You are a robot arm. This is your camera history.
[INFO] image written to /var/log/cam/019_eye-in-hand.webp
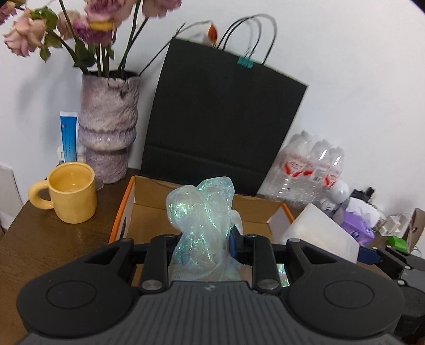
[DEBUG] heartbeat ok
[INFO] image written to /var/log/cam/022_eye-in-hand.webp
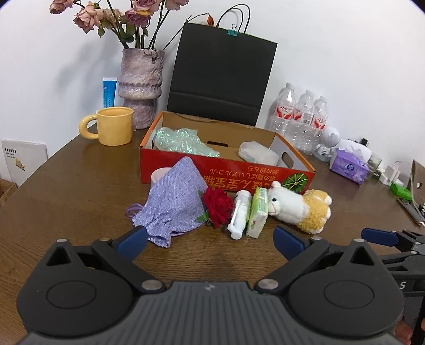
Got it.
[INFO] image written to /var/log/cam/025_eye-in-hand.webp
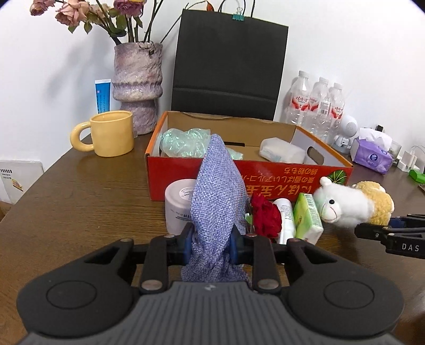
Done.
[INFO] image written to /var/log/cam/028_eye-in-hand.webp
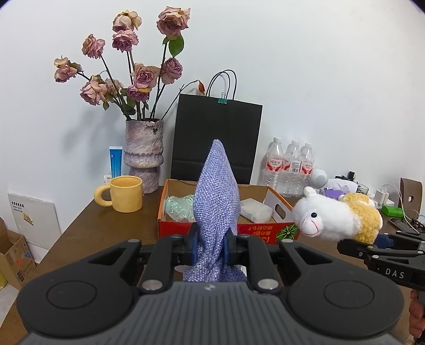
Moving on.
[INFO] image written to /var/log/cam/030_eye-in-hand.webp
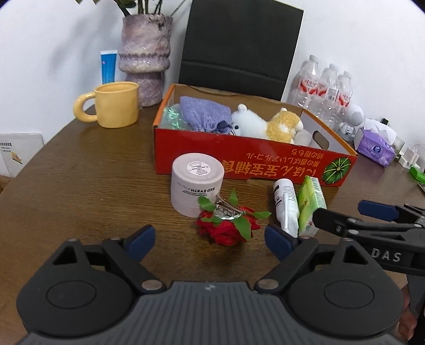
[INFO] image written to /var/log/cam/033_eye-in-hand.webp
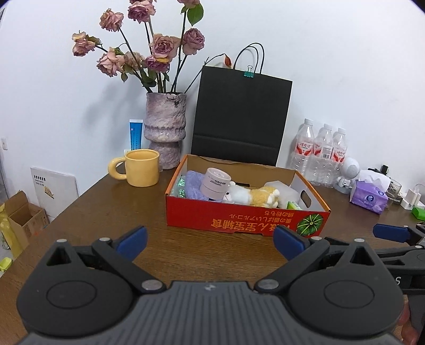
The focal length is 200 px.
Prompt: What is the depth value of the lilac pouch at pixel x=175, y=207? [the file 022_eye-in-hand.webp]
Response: ~9.8 inches

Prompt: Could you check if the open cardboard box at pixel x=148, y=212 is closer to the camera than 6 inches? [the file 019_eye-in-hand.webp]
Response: No

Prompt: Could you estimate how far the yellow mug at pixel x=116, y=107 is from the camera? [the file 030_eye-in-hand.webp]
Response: ~13.1 inches

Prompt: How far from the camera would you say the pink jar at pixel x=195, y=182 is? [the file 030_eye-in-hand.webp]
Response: ~7.5 inches

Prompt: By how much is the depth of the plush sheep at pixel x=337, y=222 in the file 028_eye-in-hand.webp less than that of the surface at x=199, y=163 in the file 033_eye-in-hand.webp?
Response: 14.9 inches

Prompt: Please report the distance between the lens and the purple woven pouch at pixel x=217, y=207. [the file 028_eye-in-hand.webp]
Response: ~5.1 inches

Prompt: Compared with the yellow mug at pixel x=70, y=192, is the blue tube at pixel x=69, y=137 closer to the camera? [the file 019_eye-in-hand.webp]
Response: No

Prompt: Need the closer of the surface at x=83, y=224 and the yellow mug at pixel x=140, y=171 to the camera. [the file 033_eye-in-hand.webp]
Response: The surface at x=83, y=224

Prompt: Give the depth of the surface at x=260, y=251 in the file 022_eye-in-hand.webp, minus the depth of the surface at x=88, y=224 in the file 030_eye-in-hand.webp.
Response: 2.9 inches

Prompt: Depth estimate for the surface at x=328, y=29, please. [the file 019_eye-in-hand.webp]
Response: ~12.7 inches

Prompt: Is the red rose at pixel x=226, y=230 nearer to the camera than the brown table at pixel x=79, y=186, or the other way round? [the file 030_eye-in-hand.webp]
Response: The red rose

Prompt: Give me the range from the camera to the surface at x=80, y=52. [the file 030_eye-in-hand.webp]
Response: ~17.0 inches

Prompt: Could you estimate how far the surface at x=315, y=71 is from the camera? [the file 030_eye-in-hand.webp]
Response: ~18.3 inches

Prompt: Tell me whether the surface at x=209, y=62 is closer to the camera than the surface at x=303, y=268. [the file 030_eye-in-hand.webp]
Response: No

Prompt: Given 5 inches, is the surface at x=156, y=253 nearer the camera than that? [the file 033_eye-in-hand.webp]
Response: No

